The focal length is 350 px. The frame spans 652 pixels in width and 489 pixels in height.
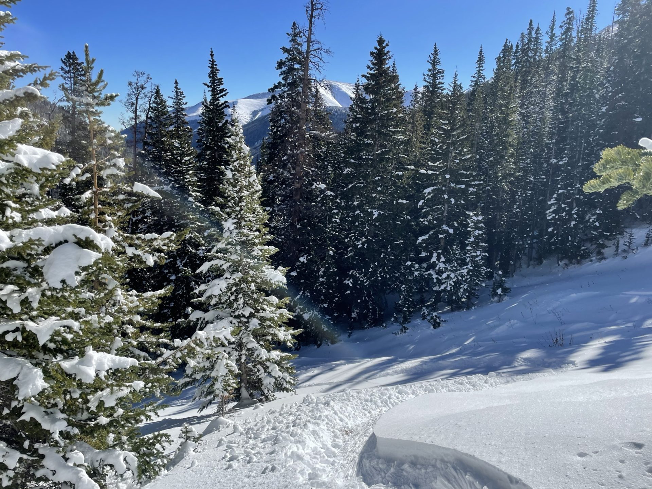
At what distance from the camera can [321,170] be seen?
84.7 feet

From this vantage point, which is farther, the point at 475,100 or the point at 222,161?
the point at 475,100

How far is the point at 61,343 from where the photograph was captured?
16.6 ft

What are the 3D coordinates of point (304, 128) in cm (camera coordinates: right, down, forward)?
(-124, -666, 2031)

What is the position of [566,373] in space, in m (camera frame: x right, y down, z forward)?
(7.06, 3.78, 10.36)

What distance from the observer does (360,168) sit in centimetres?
2458

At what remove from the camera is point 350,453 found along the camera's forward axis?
677 cm

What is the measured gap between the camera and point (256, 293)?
13.0 metres

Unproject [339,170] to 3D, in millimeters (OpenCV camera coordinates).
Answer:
(1087, -5810, 27875)

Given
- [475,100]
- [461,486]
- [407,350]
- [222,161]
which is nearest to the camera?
[461,486]

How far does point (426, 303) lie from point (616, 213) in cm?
2000

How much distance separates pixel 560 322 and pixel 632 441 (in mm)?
15009

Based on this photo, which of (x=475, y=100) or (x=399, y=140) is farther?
(x=475, y=100)

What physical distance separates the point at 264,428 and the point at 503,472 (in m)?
5.95

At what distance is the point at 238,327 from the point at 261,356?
4.84 ft

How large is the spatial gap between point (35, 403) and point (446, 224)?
25.5 metres

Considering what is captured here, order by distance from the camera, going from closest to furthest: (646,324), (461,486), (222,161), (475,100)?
(461,486), (646,324), (222,161), (475,100)

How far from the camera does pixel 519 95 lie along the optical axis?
5091cm

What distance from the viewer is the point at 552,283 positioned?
28.3 meters

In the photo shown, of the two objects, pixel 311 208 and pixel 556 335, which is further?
pixel 311 208

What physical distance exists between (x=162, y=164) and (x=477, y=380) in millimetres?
22085

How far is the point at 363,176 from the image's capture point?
80.3ft

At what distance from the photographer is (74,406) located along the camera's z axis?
18.5 ft
